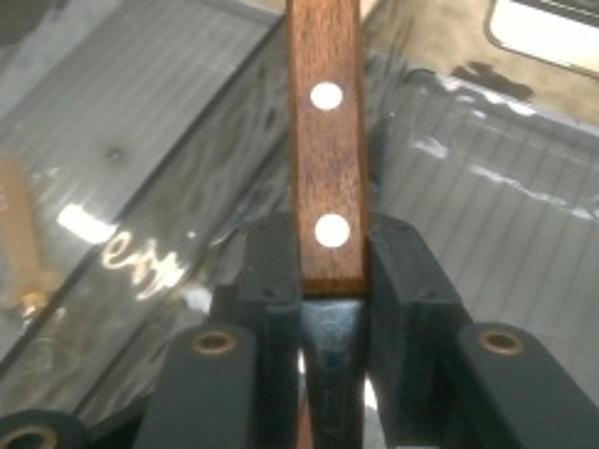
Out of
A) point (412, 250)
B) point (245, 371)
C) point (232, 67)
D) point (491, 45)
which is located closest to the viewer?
point (245, 371)

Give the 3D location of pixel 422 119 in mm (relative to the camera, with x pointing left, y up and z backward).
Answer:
(-63, 54, -275)

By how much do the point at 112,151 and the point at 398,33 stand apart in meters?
0.15

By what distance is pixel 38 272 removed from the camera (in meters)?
0.24

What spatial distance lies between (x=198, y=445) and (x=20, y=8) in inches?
11.64

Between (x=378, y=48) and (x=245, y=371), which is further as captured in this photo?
(x=378, y=48)

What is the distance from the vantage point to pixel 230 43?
0.31 m

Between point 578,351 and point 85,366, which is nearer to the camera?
point 85,366

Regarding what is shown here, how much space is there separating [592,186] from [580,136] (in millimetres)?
28

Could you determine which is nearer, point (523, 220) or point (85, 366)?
point (85, 366)

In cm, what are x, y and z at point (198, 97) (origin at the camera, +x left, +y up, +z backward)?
(5.5, 6.8, -28.6)

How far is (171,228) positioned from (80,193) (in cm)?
9.2

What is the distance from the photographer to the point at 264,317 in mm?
74

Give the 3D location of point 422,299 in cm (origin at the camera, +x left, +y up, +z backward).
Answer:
(-1.7, -1.0, -7.4)

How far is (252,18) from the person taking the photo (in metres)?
0.32

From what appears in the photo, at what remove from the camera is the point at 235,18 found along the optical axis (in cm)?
31.6

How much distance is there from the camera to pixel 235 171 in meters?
0.22

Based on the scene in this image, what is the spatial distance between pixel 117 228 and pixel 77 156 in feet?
0.42

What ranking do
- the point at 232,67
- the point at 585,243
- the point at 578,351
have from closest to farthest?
the point at 578,351 → the point at 585,243 → the point at 232,67

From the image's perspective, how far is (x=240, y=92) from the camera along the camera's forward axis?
0.648 feet

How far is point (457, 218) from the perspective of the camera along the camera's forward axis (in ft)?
0.81

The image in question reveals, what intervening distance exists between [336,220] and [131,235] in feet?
0.33

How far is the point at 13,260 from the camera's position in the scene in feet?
0.79
